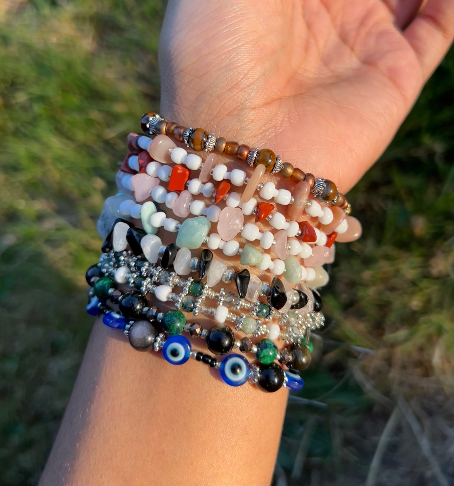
Before I do anything, I need to know how wide the pink stone bead near (298,200) is. (Unit: meters) Number only.
Answer: 0.004
How long is the pink stone bead near (298,200), as best you can tell? (Unit: meters) Number only.
Answer: 0.011
